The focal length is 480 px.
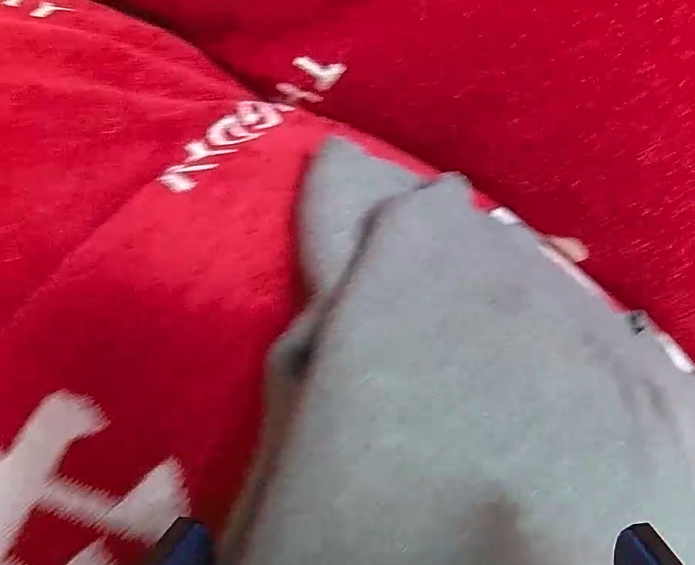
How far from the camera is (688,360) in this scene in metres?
0.42

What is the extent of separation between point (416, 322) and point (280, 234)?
87mm

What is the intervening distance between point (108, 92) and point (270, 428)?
0.21 metres

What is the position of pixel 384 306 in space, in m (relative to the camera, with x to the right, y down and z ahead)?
(0.013, 0.008, 0.167)

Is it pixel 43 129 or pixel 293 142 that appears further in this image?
pixel 293 142

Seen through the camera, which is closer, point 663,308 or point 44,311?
point 44,311

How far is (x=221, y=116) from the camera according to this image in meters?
0.30

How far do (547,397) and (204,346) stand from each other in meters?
0.13

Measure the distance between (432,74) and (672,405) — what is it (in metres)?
0.28

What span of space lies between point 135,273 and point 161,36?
241mm

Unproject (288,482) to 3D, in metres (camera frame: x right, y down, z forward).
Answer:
(-0.016, 0.051, 0.116)

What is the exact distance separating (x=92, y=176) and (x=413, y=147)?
0.788 feet

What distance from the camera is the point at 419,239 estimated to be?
206 millimetres

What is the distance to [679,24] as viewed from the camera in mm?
261

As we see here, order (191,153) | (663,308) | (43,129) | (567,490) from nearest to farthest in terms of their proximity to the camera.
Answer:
(567,490)
(43,129)
(191,153)
(663,308)

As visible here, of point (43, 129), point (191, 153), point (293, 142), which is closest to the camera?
point (43, 129)

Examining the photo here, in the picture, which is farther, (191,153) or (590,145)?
(590,145)

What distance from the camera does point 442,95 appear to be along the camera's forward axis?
1.078 feet

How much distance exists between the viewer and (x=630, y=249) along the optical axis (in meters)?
0.36

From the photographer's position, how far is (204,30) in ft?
1.06

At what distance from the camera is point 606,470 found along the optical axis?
156mm

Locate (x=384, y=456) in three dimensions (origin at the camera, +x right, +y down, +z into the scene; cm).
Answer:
(1.0, 4.9, 12.9)

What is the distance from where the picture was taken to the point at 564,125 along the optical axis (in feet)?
1.04
